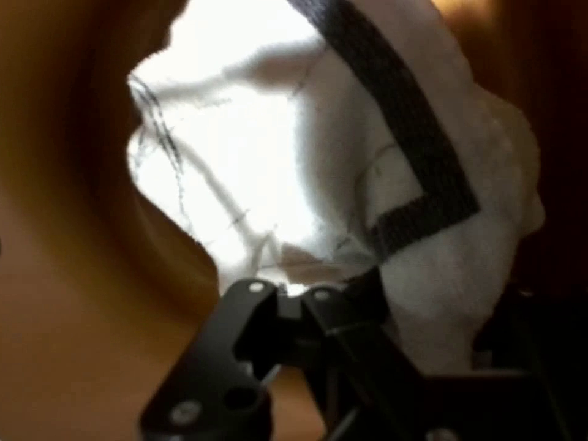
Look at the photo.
| estimated depth of the white towel at (252, 153) | 12.5 centimetres. |
| camera range to point (500, 25) | 21.3 centimetres. |
| point (334, 35)/point (14, 131) closer to camera | Point (334, 35). |
| depth of point (272, 161) | 12.2 centimetres. |
| depth of point (117, 165) | 19.9 centimetres. |
| point (185, 360) camera range | 9.9 centimetres. |
